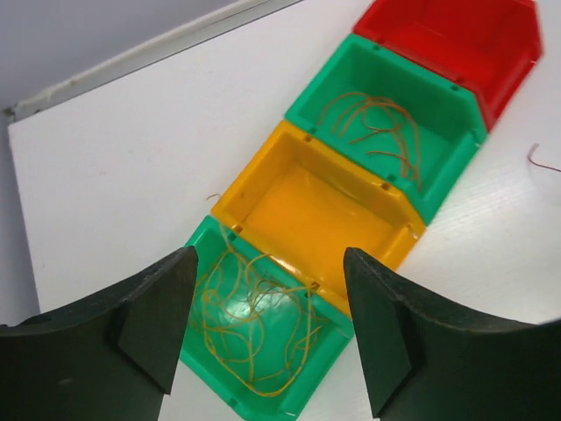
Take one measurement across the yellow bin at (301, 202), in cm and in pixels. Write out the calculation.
True size: about 17.7 cm
Edges: (249, 161), (394, 269)
Size in the image = sqrt((394 - 249)^2 + (269 - 161)^2) = 181 px
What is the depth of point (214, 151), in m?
0.433
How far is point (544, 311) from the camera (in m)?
0.345
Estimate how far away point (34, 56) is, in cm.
45.2
